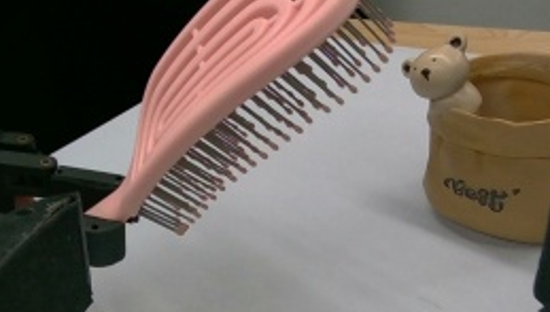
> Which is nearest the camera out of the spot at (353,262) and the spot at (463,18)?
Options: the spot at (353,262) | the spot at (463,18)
the spot at (353,262)
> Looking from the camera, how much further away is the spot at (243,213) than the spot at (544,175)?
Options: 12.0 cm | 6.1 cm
12.0 cm
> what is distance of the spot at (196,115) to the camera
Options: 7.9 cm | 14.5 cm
14.5 cm
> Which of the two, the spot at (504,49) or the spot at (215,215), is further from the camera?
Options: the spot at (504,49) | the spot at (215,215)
the spot at (504,49)
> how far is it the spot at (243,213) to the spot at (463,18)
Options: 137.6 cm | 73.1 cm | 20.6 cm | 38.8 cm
137.6 cm
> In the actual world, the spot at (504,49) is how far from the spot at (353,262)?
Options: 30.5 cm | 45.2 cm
30.5 cm
